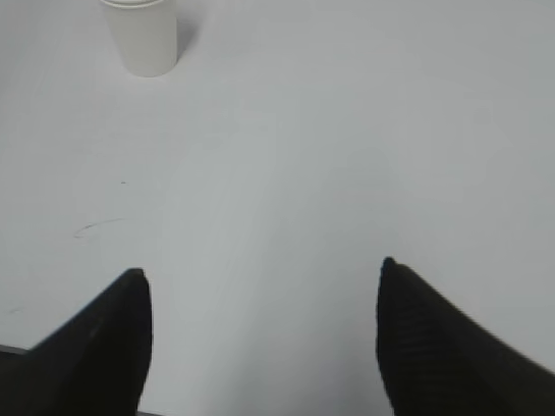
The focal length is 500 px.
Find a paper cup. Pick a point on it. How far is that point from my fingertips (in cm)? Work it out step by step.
Where the fingertips would meet: at (265, 299), depth ≈ 12.1 cm
Paper cup: at (147, 40), depth ≈ 43.9 cm
Forward = object depth − fingertip depth = 43.9 − 12.1 = 31.8 cm
Right of the fingertips ≈ -10.6 cm
Down from the fingertips ≈ -16.0 cm
Total distance = √(forward² + right² + down²) = √(31.8² + (-10.6)² + (-16.0)²) = 37.1 cm
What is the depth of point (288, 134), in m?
0.448
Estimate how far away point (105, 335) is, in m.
0.088
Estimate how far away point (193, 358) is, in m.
0.334
